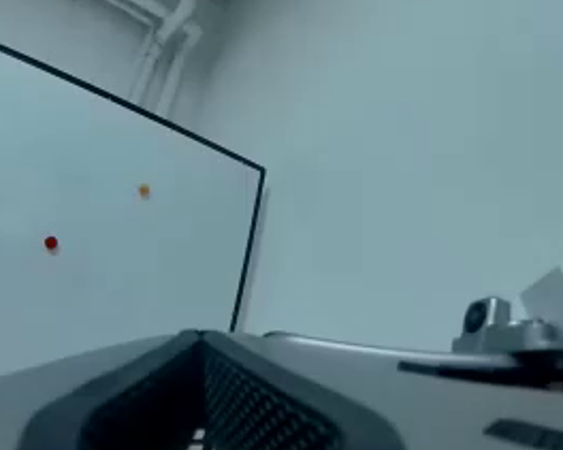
What's the depth of the spot at [259, 180] in this frame in mm? Digits only. 1088
Estimate the distance between the camera and the spot at [122, 15]. Give it in mm. Digits only. 1670
the depth at the spot at [295, 295] in mm? Digits only. 967
Going by depth from the camera, is the spot at [229, 372] the nearer one relative to the spot at [363, 216]? yes
Give me the difference in range between the spot at [216, 308] and the spot at [103, 111], the first being farther. Give it in mm. Digits only. 223
